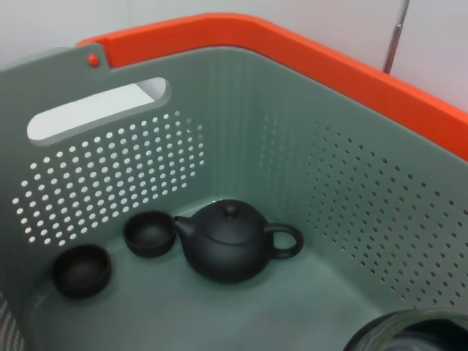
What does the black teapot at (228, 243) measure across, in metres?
0.088 m.
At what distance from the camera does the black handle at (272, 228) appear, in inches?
15.8 in.
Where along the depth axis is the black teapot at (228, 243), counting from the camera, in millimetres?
378 mm.
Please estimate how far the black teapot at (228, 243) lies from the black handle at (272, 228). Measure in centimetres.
4.7 cm.
